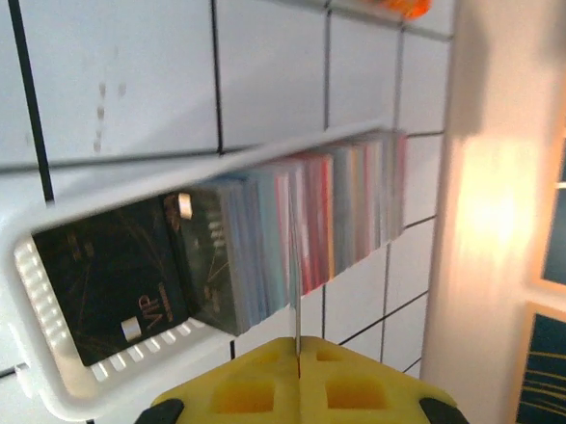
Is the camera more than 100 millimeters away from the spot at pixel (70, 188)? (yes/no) Yes.
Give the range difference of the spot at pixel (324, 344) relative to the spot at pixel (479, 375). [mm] -409 millimeters.
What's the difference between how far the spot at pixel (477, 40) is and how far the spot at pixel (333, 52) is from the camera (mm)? 128 millimeters.
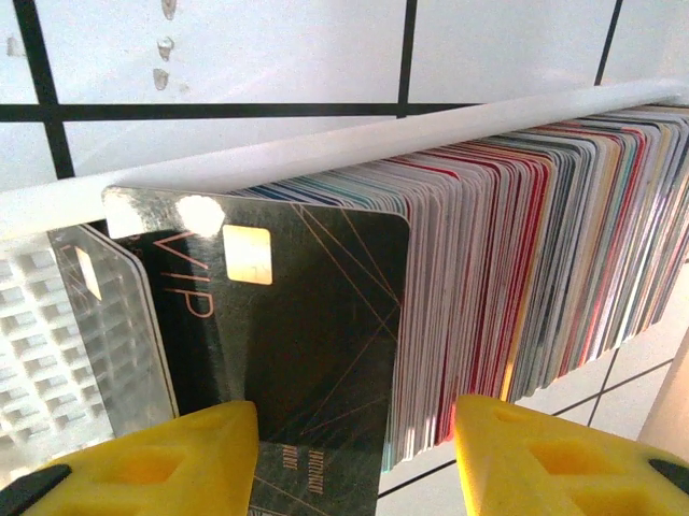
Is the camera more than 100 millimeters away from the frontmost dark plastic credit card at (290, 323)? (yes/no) No.
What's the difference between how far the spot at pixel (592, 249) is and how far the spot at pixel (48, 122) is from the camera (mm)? 27 millimeters.
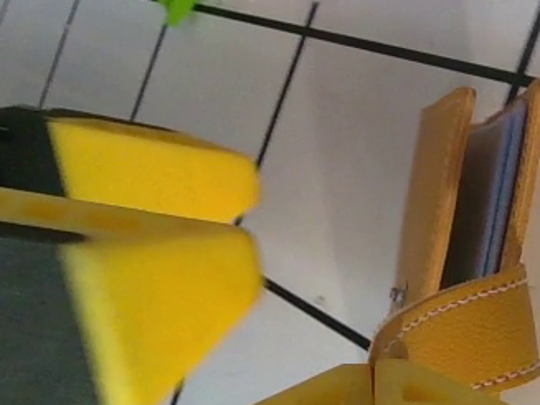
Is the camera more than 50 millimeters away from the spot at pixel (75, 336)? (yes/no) Yes.
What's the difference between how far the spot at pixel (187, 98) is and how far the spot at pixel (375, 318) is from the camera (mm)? 92 millimeters.
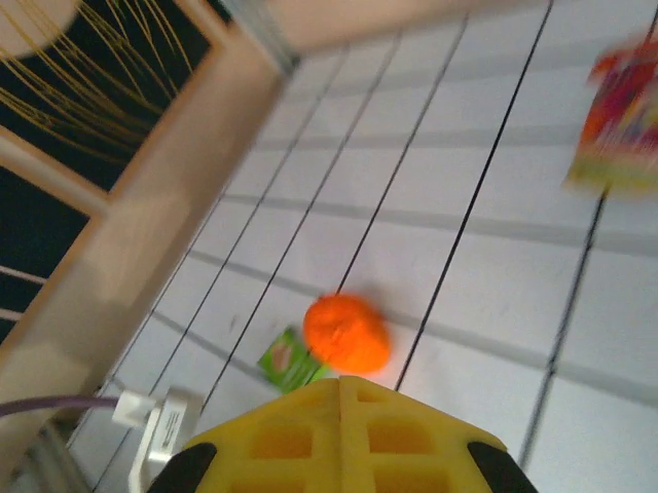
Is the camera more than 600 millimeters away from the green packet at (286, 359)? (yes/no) No.
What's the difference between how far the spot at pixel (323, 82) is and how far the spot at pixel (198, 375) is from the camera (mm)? 177 millimeters.
